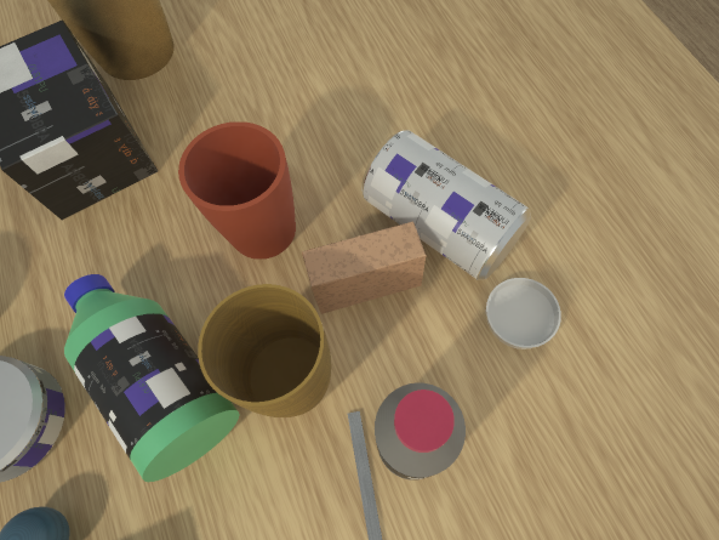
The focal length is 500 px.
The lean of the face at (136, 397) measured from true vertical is 84 degrees.
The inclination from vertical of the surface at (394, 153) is 80 degrees.
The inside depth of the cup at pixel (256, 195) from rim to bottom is 3 inches.
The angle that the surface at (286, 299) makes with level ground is 89 degrees.
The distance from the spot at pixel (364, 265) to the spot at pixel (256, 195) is 5 inches.
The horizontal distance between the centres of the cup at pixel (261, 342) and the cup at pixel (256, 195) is 5 inches.
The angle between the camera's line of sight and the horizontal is 66 degrees.
